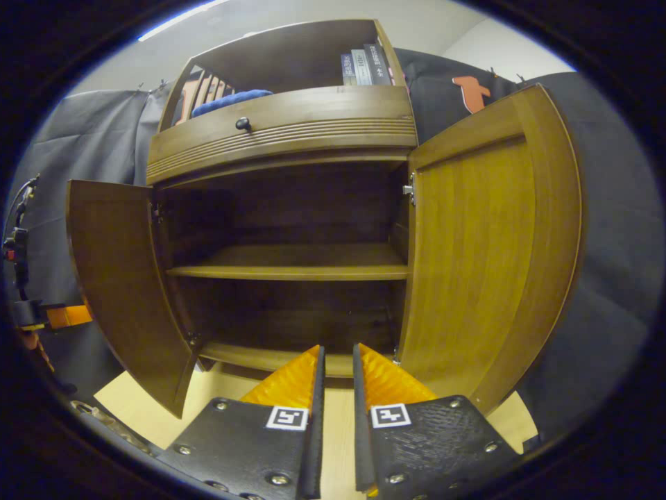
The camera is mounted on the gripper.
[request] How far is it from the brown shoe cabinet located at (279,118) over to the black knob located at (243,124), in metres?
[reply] 0.062 m
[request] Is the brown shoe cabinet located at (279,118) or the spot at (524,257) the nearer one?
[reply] the spot at (524,257)
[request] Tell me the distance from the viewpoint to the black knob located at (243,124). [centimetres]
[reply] 29.5 cm
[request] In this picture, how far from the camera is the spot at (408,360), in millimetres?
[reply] 381 mm
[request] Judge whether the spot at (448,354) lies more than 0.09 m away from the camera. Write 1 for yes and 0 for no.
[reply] 1
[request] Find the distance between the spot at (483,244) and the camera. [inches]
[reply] 6.1 in
